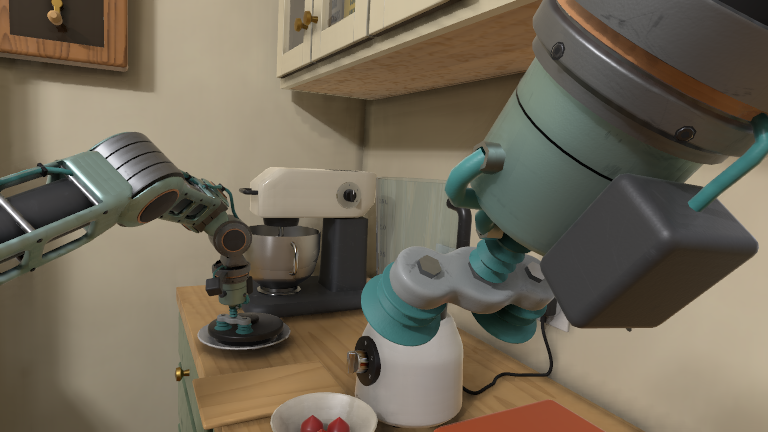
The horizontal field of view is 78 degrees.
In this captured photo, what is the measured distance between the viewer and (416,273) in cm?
16.5

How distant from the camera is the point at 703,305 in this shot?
2.119 ft

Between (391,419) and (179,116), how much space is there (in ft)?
3.38

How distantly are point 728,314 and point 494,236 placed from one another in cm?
63.1

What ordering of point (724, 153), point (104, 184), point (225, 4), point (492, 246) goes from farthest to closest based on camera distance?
point (225, 4) > point (104, 184) > point (492, 246) > point (724, 153)

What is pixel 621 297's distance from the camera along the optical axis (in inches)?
4.30

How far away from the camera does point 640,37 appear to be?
0.09m

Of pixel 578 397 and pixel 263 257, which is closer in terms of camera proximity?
pixel 578 397

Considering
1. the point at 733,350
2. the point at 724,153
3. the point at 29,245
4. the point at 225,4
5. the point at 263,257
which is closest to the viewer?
the point at 724,153

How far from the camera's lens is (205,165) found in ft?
4.48

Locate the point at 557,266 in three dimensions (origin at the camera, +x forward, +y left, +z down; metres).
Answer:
(0.123, -0.045, 0.013)

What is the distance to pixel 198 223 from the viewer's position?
2.658 ft

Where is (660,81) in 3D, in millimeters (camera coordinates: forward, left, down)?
(97, -56, -27)

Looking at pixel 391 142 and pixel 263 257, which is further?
pixel 391 142

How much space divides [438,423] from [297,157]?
3.278ft

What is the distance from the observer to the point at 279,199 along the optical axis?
3.709ft

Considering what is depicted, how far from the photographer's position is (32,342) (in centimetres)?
122.6

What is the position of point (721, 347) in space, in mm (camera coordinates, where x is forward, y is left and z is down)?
(626, -444, 173)

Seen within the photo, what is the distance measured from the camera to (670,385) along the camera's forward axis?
68.6cm

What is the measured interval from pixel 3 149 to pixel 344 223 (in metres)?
0.84

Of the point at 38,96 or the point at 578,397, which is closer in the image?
the point at 578,397

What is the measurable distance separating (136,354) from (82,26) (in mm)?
865

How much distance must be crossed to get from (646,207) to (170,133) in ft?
4.56
